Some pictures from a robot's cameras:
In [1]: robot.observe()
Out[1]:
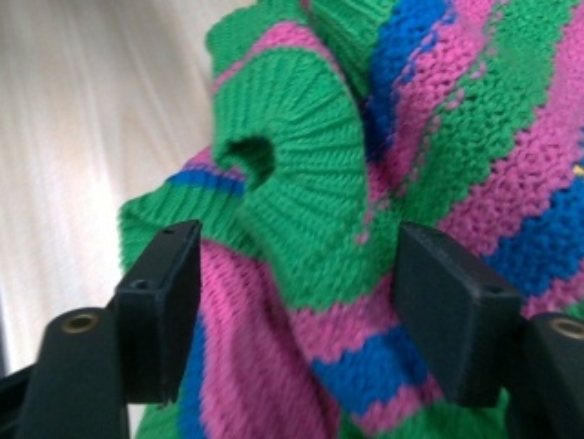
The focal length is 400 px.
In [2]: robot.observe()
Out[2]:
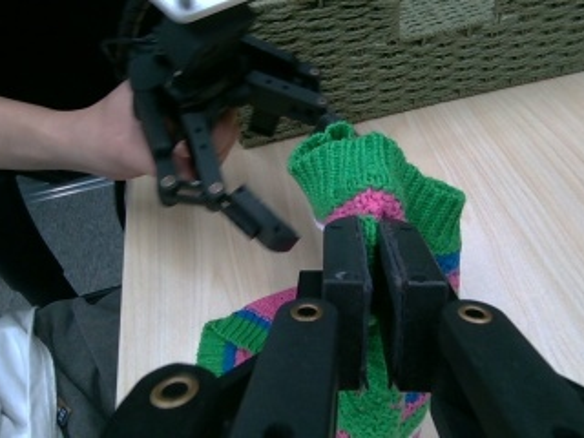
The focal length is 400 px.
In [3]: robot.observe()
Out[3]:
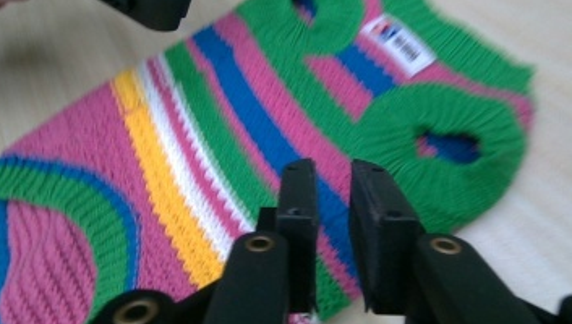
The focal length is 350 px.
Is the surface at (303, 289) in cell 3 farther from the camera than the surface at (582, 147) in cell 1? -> Nope
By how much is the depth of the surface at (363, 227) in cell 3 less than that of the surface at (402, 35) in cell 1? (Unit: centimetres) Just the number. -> 2.6
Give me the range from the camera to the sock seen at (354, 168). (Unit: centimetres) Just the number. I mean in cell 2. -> 13.2
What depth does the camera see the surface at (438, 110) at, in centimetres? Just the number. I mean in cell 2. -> 35.8
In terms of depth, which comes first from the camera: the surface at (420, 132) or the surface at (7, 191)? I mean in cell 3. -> surface at (420, 132)
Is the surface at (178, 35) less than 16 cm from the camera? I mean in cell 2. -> Nope
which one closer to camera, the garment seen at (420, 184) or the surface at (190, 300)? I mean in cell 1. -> surface at (190, 300)
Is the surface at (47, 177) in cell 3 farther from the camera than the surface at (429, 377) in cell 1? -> Yep
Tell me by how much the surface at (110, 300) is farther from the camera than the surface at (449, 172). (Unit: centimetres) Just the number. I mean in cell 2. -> 9.6
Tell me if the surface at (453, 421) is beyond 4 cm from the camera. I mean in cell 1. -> Yep
